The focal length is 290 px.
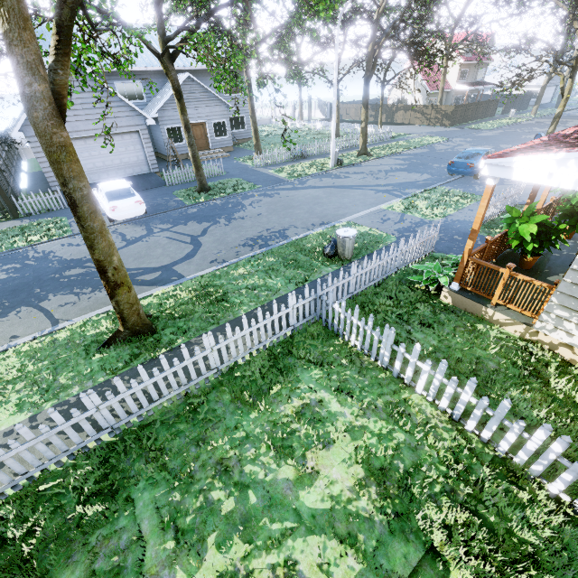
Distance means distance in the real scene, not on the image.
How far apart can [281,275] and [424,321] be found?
436 centimetres

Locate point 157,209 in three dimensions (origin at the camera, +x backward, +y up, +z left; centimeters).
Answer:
(-1516, 419, 689)

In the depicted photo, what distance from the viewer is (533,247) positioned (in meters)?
7.48

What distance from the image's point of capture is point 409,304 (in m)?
7.58

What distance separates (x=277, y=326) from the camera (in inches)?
257

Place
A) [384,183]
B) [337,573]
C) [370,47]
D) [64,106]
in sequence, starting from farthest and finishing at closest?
[370,47], [384,183], [64,106], [337,573]

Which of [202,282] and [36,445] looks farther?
[202,282]

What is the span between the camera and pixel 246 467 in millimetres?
4508

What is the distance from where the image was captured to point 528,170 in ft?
17.2

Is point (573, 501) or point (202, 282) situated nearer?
point (573, 501)

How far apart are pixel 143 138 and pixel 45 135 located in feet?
52.0

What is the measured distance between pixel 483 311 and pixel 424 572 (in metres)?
5.37

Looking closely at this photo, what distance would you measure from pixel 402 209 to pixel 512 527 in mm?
12001

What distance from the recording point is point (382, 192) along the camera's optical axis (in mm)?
15789

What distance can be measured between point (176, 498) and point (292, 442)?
6.08 ft

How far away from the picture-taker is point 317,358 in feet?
20.6

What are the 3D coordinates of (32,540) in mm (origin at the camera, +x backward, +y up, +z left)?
(-3799, -3306, 3377)

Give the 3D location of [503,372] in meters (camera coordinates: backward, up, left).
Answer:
(-5.69, -1.64, -4.22)

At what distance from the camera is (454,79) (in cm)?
3966

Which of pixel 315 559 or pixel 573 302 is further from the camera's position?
pixel 573 302

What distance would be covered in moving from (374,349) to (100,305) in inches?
307

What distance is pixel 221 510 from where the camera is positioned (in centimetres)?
405

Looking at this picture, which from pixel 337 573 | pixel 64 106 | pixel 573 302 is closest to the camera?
pixel 337 573
